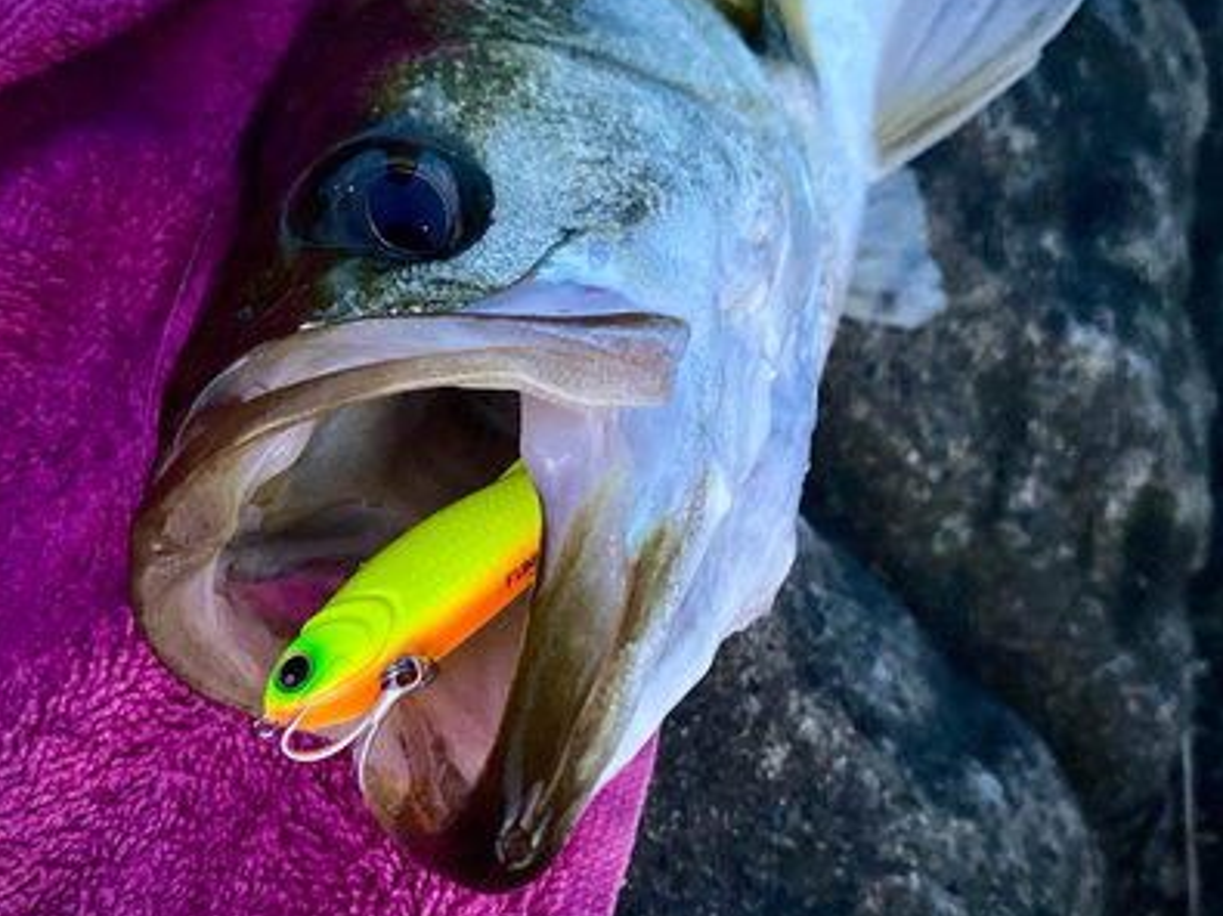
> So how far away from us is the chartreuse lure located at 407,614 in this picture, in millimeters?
170 millimeters from the camera.
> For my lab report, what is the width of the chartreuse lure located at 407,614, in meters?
My estimate is 0.018 meters.
